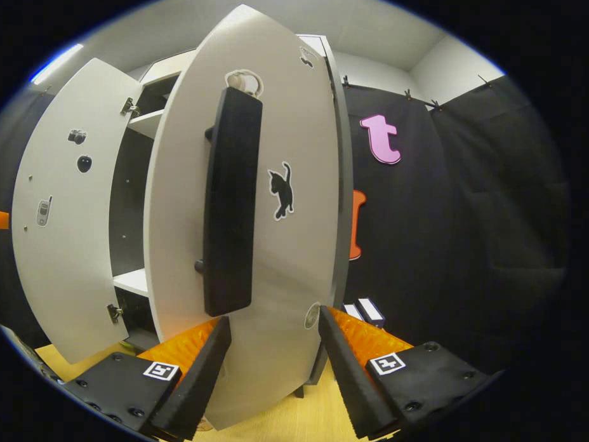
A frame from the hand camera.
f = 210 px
Looking through the camera, the point at (403, 216) is about 77.2 cm away.
Looking through the camera, the point at (365, 107) is about 81.3 cm away.
Looking through the camera, the point at (420, 244) is about 76.7 cm away.
Looking through the camera, the point at (353, 89) is about 83.6 cm away.
Looking through the camera, the point at (376, 101) is about 81.8 cm away.
Looking through the camera, the point at (348, 343) is about 9.0 cm away.
Measured from the camera, the point at (129, 335) is 31.8 cm away.
The vector from the point at (420, 244) to the point at (403, 216) has a length of 16.8 cm.
